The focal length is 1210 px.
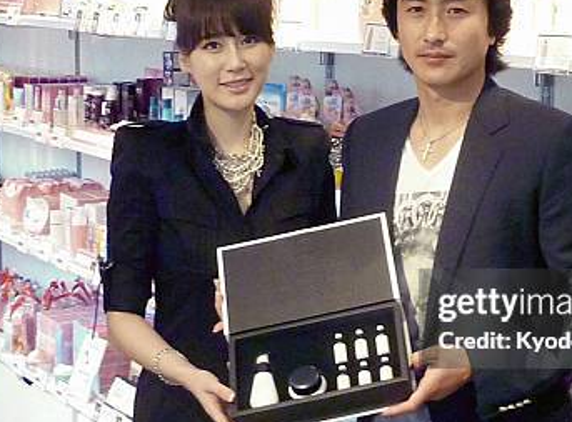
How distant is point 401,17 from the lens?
208 cm

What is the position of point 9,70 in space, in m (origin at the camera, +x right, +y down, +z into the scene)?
(-1.32, -0.67, 5.79)

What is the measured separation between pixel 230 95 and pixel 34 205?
3070 millimetres

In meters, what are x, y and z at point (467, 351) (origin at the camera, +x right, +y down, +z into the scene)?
(0.31, 0.24, 2.02)

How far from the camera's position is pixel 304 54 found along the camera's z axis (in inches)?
162

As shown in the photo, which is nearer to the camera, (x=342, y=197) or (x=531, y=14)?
(x=342, y=197)

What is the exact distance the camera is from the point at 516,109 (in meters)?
2.01

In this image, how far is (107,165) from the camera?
5.28 metres

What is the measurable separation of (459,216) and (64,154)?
4.02 meters

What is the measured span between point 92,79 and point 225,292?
11.7ft

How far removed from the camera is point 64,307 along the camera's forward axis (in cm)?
508

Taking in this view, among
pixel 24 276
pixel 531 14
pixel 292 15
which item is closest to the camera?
pixel 531 14

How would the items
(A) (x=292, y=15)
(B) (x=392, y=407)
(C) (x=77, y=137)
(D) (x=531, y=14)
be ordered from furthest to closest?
(C) (x=77, y=137) → (A) (x=292, y=15) → (D) (x=531, y=14) → (B) (x=392, y=407)

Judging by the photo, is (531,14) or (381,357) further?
(531,14)

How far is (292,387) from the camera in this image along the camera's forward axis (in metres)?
2.02

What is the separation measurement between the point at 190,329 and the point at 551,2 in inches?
43.5

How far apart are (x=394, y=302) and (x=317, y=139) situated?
1.61ft

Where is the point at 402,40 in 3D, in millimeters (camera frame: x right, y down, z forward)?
(202, -294, 2078)

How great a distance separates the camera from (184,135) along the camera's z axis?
2.30m

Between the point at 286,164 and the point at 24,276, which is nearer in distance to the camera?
the point at 286,164

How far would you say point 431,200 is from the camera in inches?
80.8

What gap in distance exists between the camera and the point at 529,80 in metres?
3.22

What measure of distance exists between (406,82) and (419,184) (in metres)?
1.62
